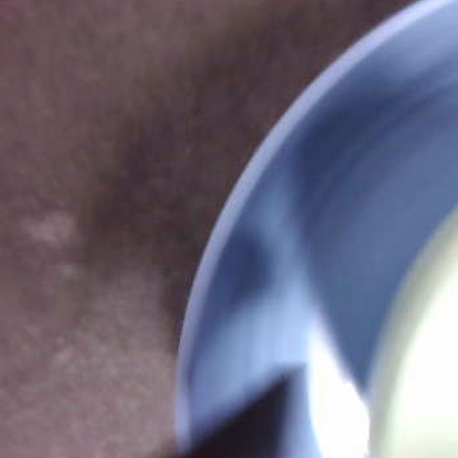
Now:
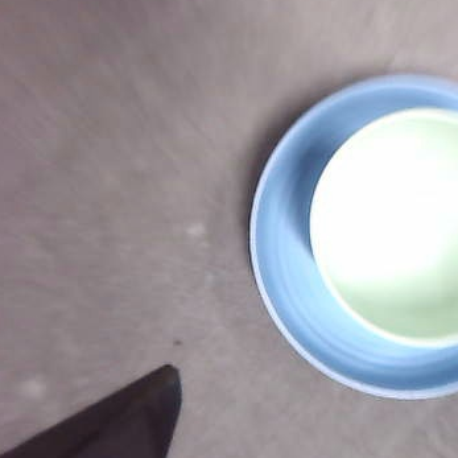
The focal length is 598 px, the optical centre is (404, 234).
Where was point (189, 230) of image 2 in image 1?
[30, 232]
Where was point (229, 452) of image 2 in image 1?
out of view
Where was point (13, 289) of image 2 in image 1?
out of view
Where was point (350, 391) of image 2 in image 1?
out of view
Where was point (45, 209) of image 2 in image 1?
out of view
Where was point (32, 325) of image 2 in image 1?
out of view
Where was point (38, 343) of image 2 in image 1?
out of view
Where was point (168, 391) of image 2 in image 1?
on the gripper
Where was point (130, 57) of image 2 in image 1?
out of view
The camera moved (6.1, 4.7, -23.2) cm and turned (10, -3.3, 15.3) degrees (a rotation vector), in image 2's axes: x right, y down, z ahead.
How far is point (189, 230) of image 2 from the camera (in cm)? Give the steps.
Match in image 1: (30, 232)
Lens distortion: small
Corrected for the turn = (30, 232) rotated by (-10, 3.3, -15.3) degrees = (92, 429)
Shift in y = 429 - 230 = 199 px
Pixels from centre = 429 - 234 = 195 px
Depth = (focal length * move down - pixels from centre * move ahead) / shift = (598 * 4.7 - 195 * (-23.2)) / 199 = (2810.6 - (-4524)) / 199 = 7334.6 / 199 = 36.9 cm
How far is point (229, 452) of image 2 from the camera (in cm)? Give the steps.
Match in image 1: out of view, so can't triangulate
Depth by eye: about 36.3 cm
